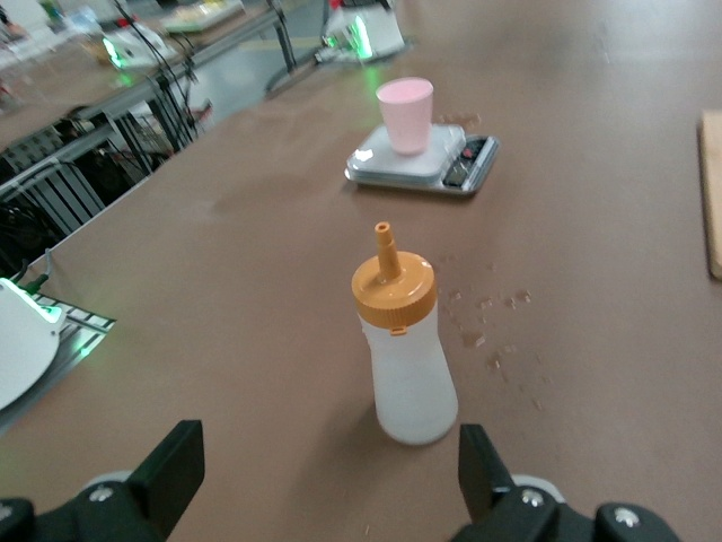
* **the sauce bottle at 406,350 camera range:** 28.9 cm
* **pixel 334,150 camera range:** 76.7 cm
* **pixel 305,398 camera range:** 41.1 cm
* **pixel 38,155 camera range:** 127.7 cm
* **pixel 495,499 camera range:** 11.1 cm
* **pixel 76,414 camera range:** 44.6 cm
